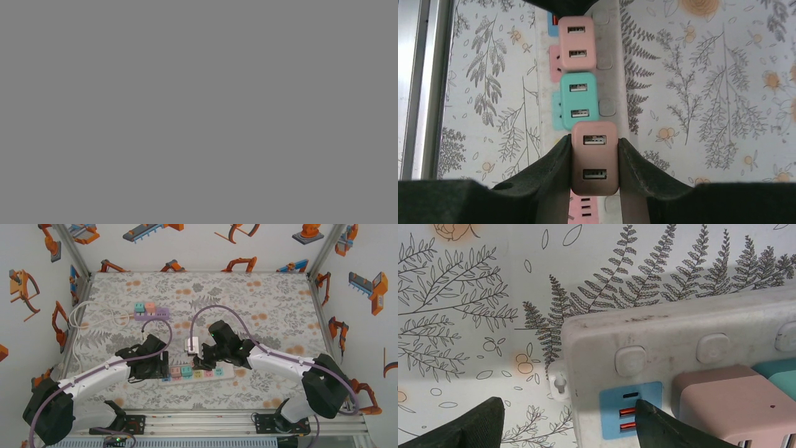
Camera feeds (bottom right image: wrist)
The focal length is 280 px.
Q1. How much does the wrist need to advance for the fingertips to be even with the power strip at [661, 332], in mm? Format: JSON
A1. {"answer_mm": 16}

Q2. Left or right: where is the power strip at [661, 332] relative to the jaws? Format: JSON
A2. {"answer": "right"}

